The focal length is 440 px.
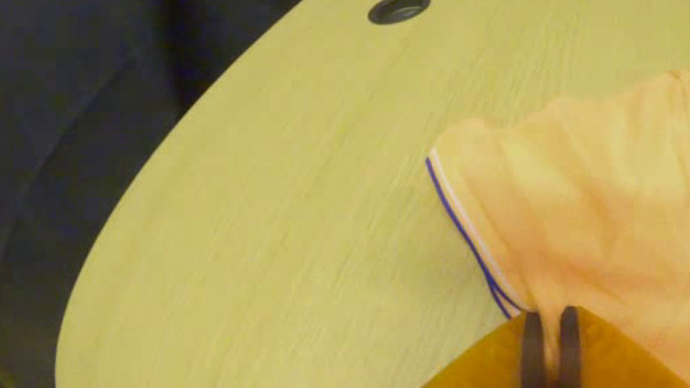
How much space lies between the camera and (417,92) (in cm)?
25.7

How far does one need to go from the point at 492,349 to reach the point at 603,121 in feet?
0.43

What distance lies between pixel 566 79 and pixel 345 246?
0.537ft

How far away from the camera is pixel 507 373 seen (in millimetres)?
106

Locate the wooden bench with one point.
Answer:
(294, 177)

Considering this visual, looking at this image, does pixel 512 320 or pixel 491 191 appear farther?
pixel 491 191

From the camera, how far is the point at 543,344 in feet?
0.38

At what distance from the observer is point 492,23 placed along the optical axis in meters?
0.28

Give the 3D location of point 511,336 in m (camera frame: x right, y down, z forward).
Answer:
(0.049, 0.054, 0.126)

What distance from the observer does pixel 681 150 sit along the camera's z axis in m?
0.14

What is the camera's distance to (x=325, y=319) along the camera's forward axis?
191 millimetres

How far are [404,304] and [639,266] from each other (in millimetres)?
98

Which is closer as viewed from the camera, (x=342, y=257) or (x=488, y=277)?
(x=488, y=277)

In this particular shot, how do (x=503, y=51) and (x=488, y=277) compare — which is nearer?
(x=488, y=277)

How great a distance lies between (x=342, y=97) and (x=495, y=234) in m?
0.16

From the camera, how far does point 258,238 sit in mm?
241

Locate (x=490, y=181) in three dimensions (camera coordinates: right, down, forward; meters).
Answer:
(0.062, -0.006, 0.176)

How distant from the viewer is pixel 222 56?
0.82 m
